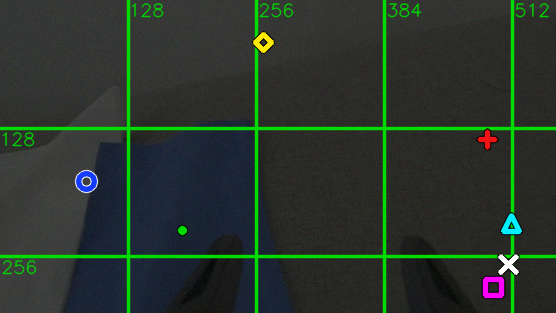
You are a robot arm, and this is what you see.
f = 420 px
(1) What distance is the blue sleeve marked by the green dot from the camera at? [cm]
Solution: Roughly 22.6cm.
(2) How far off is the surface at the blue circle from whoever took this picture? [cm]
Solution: Maybe 27.5cm.
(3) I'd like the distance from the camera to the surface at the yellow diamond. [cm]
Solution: Its depth is about 46.6cm.
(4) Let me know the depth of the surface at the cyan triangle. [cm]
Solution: About 19.1cm.
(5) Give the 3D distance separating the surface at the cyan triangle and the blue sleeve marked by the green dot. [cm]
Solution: Roughly 16.7cm.
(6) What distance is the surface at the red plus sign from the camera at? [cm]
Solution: It's about 23.2cm away.
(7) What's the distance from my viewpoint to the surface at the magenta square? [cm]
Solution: Roughly 17.1cm.
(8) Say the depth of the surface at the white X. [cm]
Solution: Maybe 17.7cm.
